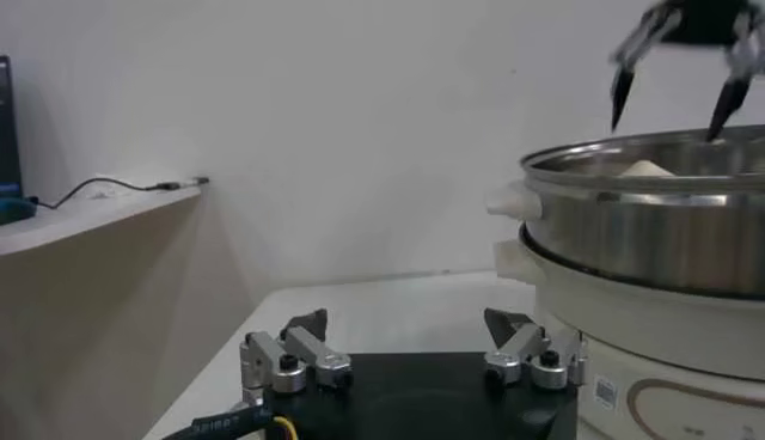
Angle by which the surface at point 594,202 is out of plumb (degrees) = 6
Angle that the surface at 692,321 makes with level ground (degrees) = 84
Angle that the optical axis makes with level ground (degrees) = 15
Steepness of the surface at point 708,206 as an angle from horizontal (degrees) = 88
